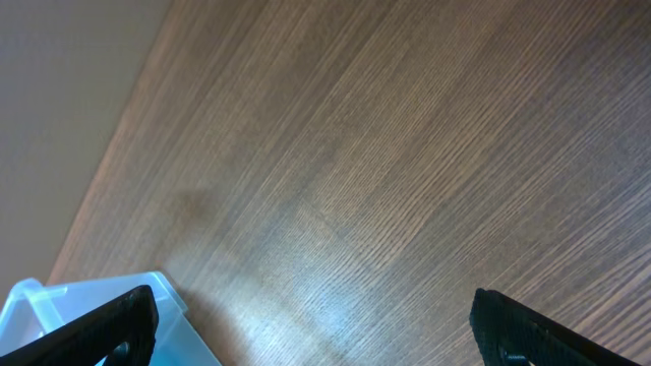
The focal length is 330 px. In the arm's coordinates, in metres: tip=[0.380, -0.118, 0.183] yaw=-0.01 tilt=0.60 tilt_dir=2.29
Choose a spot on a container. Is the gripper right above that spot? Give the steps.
Container: pixel (42, 308)
Spot straight below the gripper: (422, 226)
Offset right in the picture ≈ -0.298 m
Offset up in the picture ≈ -0.075 m
Picture right, in the arm's axes = (cos(yaw), sin(yaw)) = (cos(-0.01), sin(-0.01)) = (1.000, -0.010)
Picture up, in the arm's axes = (-sin(yaw), cos(yaw)) = (0.010, 1.000)
Move = offset right × picture right + offset up × picture up = -0.298 × (1.000, -0.010) + (-0.075) × (0.010, 1.000) = (-0.299, -0.072) m
Goal = tip + move = (0.380, -0.118) + (-0.299, -0.072) = (0.081, -0.190) m
Distance to move = √((-0.299)² + (-0.072)²) = 0.308 m
Lined up (within 0.02 m)? 0.308 ≥ 0.02, so no
